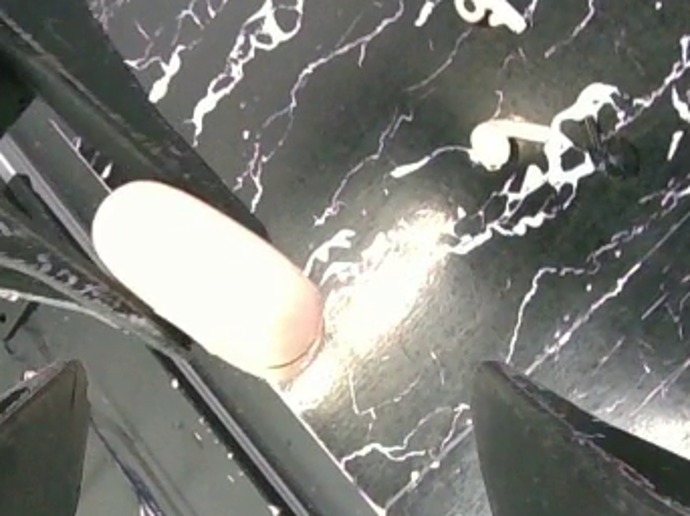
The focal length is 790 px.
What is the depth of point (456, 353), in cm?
34.3
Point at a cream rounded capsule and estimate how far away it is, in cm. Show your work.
Position in the image: (200, 269)
Edge pixels: (103, 202), (316, 351)
Span in the image = sqrt((316 - 103)^2 + (351 - 202)^2) = 260 px
True span: about 5.3 cm
Depth = focal length * true span / span in the image = 790 * 5.3 / 260 = 16.1 cm
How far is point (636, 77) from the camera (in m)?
0.306
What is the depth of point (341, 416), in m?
0.370
